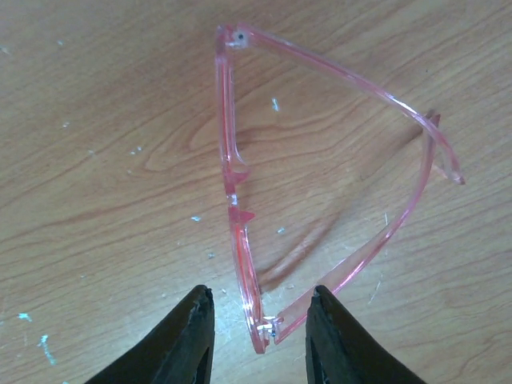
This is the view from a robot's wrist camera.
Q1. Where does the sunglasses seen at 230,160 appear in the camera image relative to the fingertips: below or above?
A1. The sunglasses seen at 230,160 appears above the fingertips in the camera image.

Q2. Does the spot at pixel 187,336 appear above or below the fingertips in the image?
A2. In the image, the spot at pixel 187,336 is below the fingertips.

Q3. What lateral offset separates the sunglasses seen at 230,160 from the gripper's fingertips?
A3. That's 1.6 cm to the left.

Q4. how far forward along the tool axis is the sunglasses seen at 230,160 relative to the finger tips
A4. 8.7 cm more.

